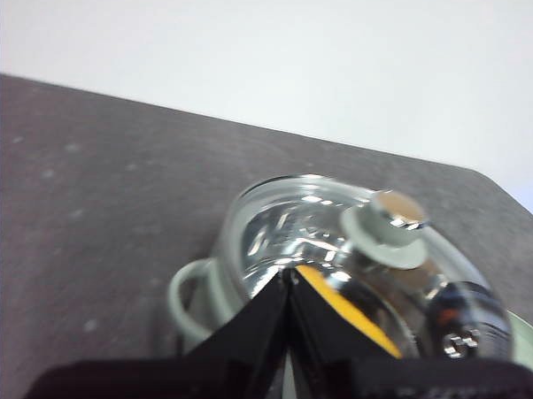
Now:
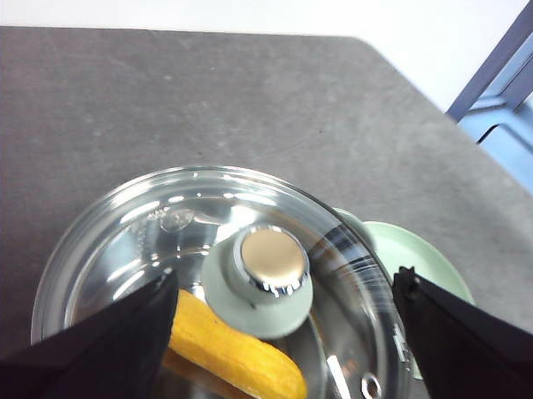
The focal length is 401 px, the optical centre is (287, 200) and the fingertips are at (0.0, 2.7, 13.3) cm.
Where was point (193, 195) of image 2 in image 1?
[327, 198]
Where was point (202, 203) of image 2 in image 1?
[332, 209]
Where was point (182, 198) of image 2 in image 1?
[318, 200]
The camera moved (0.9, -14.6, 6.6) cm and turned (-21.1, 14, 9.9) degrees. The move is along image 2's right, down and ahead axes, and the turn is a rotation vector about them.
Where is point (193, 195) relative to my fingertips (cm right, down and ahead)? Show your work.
Match in image 1: (327, 198)
Lens distortion: small
Corrected for the turn = (327, 198) rotated by (21.1, -14, -9.9) degrees = (212, 44)
Parallax in y = 44 − 195 = -151 px
Pixels from centre = 44 − 200 = -156 px
Depth = (focal length × move down − pixels from centre × move ahead) ÷ parallax = (401 × (-14.6) − (-156) × 6.6) ÷ (-151) = (-5854.6 − (-1029.6)) ÷ (-151) = -4825 ÷ (-151) = 32.0 cm
Right of the camera = (x − centre x) × depth ÷ focal length = (193 − 287) × 32.0 ÷ 401 = -7.5 cm
Down from the camera = (y − centre y) × depth ÷ focal length = (195 − 200) × 32.0 ÷ 401 = -0.4 cm
From the fingertips = (right, down, depth) − fingertips = (-7.5, -0.4, 32.0) − (0.0, 2.7, 13.3) = (-7.5, -3.1, 18.7) cm
Between the fingers? no
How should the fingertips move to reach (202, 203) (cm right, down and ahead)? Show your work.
Match in image 1: (332, 209)
Lens distortion: small
Corrected for the turn = (332, 209) rotated by (21.1, -14, -9.9) degrees = (220, 56)
Parallax in y = 56 − 203 = -147 px
Pixels from centre = 56 − 200 = -144 px
Depth = (focal length × move down − pixels from centre × move ahead) ÷ parallax = (401 × (-14.6) − (-144) × 6.6) ÷ (-147) = (-5854.6 − (-950.4)) ÷ (-147) = -4904.2 ÷ (-147) = 33.4 cm
Right of the camera = (x − centre x) × depth ÷ focal length = (202 − 287) × 33.4 ÷ 401 = -7.1 cm
Down from the camera = (y − centre y) × depth ÷ focal length = (203 − 200) × 33.4 ÷ 401 = 0.2 cm
From the fingertips = (right, down, depth) − fingertips = (-7.1, 0.2, 33.4) − (0.0, 2.7, 13.3) = (-7.1, -2.5, 20.1) cm
Between the fingers? no
